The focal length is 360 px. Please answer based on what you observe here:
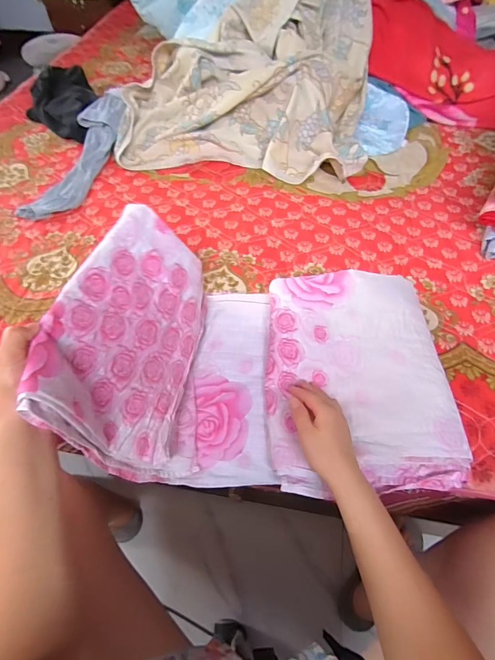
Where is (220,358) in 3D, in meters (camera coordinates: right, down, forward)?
(-0.046, 0.048, 0.590)

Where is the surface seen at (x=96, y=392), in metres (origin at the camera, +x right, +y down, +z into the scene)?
(-0.184, 0.076, 0.433)

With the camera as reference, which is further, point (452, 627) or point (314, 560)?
point (314, 560)

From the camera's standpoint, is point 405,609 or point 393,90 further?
point 393,90

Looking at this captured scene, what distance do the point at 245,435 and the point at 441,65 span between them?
127.7 cm

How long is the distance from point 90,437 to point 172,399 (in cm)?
13.4

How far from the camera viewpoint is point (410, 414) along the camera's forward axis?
1.641 ft

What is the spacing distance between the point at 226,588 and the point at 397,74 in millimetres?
1464

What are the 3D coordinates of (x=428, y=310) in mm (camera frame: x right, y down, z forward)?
(340, -37, 664)

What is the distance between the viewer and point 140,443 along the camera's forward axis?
45.8cm

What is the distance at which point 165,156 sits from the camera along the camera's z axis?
3.200ft

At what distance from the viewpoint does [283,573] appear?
0.822 meters

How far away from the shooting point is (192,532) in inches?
34.14

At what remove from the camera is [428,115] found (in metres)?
1.086

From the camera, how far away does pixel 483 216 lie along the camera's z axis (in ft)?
2.383

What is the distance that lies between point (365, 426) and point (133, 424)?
319mm

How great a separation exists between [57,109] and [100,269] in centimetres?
90.9

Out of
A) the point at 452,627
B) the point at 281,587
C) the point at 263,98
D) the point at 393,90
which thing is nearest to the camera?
the point at 452,627

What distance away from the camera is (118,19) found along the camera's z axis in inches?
68.90

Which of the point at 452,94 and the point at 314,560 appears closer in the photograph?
the point at 314,560

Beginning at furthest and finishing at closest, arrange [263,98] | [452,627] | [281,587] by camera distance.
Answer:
[263,98]
[281,587]
[452,627]

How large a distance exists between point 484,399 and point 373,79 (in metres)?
1.002

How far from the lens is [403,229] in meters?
0.806
